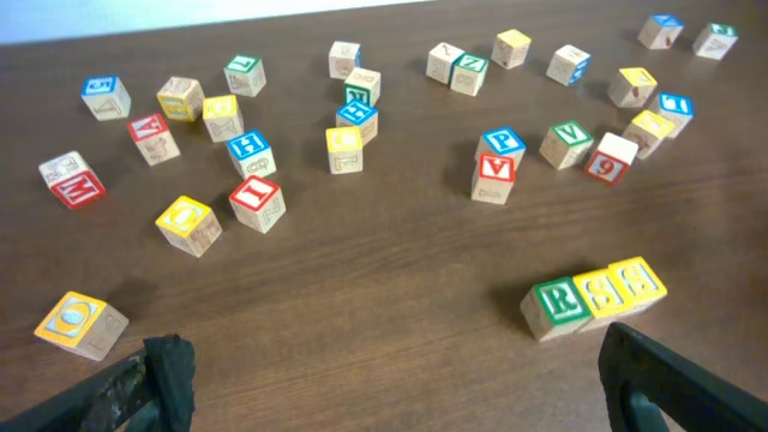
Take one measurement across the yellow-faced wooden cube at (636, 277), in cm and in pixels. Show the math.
Physical span ≈ 3.5 cm
Endpoints: (627, 259), (650, 305)
Span in the image = sqrt((650 - 627)^2 + (305 - 259)^2) = 51 px
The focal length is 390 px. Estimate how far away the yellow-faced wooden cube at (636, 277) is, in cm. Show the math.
Distance = focal length * physical span / span in the image = 390 * 3.5 / 51 = 26.8 cm
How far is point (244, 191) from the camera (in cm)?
31.2
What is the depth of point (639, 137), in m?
0.382
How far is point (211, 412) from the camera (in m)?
0.245
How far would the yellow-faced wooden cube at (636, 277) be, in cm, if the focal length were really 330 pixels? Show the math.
Distance = focal length * physical span / span in the image = 330 * 3.5 / 51 = 22.6 cm
